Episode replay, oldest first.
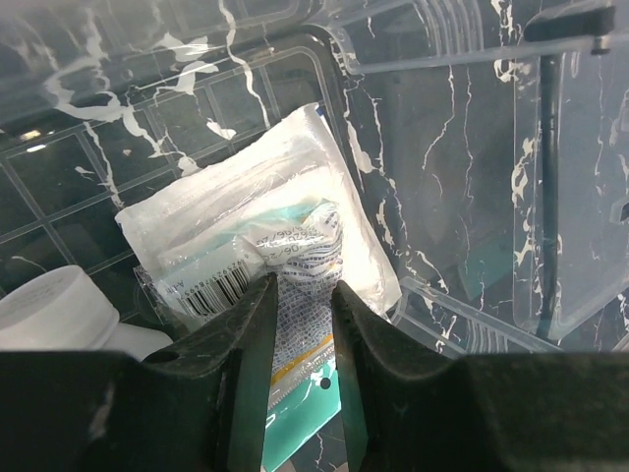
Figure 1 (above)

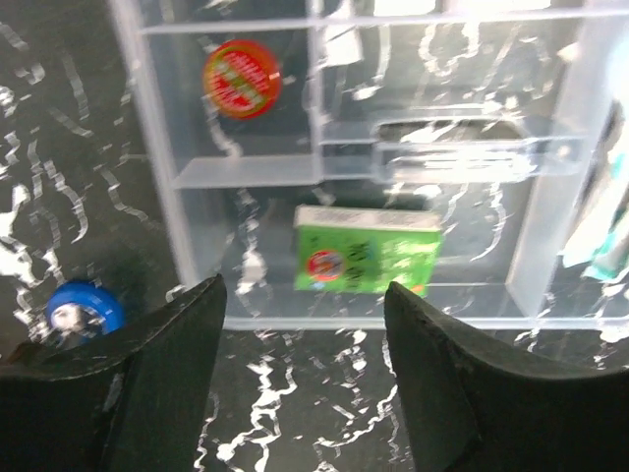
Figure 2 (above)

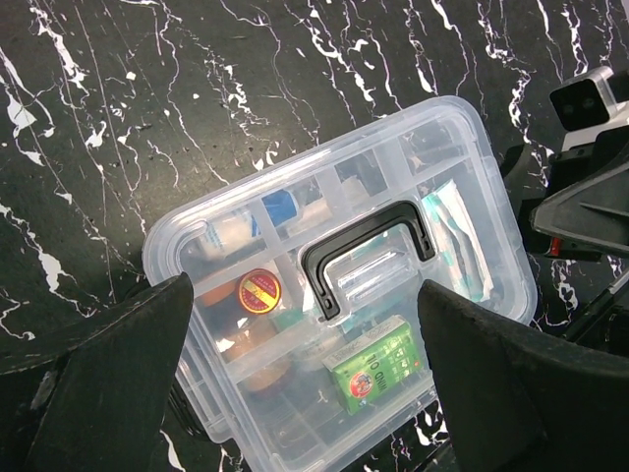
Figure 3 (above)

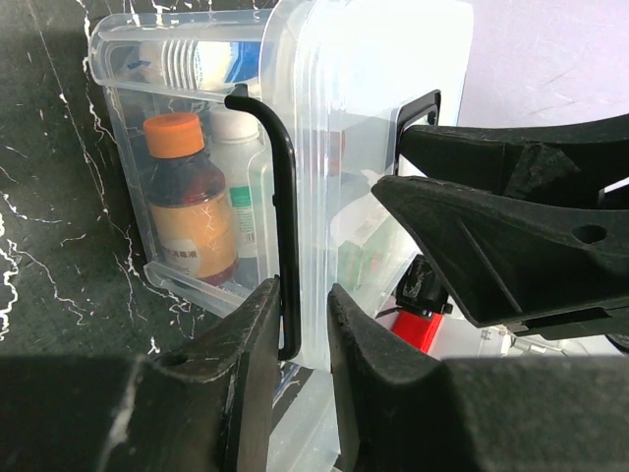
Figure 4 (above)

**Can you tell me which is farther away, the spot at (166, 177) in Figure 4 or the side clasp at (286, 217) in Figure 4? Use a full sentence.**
Given the spot at (166, 177) in Figure 4 and the side clasp at (286, 217) in Figure 4, the farther one from the lens is the spot at (166, 177) in Figure 4.

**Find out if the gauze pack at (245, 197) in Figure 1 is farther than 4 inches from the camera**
yes

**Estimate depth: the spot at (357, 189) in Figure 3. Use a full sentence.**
The distance from the camera to the spot at (357, 189) in Figure 3 is 8.4 inches.

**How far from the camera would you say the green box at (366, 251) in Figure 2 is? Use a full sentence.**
As far as I can tell, the green box at (366, 251) in Figure 2 is 6.0 inches from the camera.

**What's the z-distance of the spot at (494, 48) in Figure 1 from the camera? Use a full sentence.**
The camera's distance to the spot at (494, 48) in Figure 1 comes out to 7.7 inches.

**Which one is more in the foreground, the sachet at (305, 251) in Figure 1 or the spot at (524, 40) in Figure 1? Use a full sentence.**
Out of the sachet at (305, 251) in Figure 1 and the spot at (524, 40) in Figure 1, closest to the camera is the sachet at (305, 251) in Figure 1.

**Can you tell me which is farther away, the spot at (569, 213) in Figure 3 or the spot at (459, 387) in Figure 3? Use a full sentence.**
Out of the spot at (569, 213) in Figure 3 and the spot at (459, 387) in Figure 3, the one further from the camera is the spot at (569, 213) in Figure 3.

